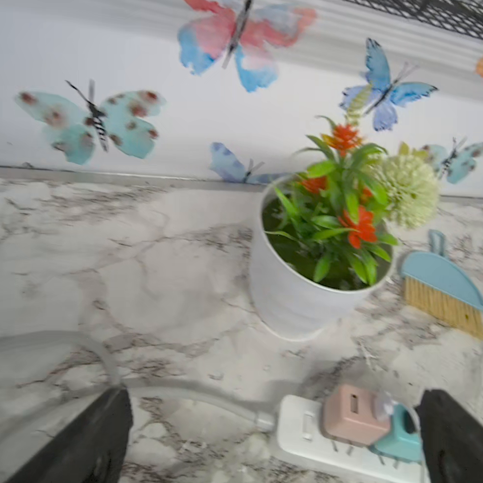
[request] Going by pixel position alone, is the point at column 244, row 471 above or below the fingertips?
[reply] below
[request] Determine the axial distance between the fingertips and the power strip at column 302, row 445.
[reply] 10 centimetres
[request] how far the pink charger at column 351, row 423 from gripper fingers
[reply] 19 centimetres
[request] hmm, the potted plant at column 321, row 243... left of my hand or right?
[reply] right
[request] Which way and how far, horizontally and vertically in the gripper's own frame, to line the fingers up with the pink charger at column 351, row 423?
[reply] right: 6 centimetres, down: 16 centimetres
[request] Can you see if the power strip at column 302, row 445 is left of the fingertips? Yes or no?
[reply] no
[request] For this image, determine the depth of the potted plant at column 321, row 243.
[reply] 26 centimetres
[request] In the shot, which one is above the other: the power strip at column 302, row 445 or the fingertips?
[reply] the fingertips
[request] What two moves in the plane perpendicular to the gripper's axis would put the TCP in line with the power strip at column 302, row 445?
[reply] right: 2 centimetres, down: 19 centimetres
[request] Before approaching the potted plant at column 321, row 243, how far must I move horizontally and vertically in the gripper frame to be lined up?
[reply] right: 4 centimetres, down: 5 centimetres
